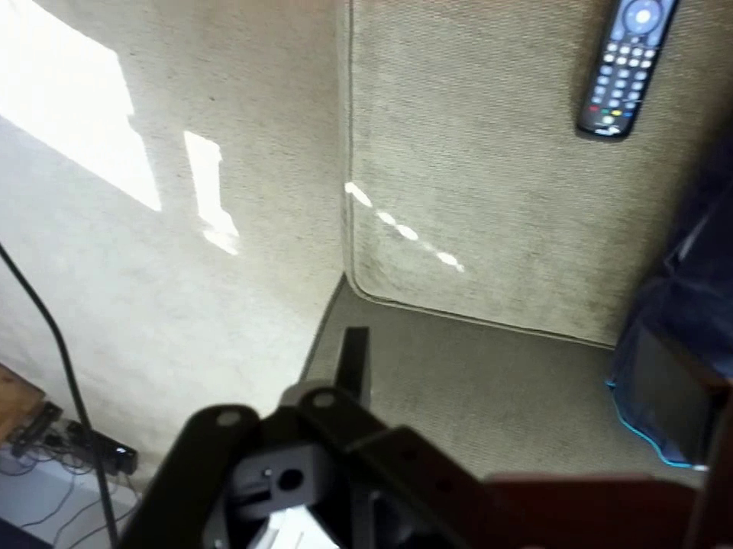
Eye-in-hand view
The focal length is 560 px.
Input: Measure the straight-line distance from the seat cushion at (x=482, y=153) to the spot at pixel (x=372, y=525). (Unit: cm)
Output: 50.9 cm
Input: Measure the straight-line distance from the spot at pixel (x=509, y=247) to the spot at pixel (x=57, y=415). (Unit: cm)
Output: 261.0 cm
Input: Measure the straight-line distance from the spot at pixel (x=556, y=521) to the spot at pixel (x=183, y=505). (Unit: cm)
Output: 5.8 cm
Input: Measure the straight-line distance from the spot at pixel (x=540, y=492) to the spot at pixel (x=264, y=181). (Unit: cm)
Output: 122.8 cm
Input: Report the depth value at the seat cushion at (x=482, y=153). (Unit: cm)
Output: 56.5 cm
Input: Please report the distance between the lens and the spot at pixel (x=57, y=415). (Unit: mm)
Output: 2620 mm
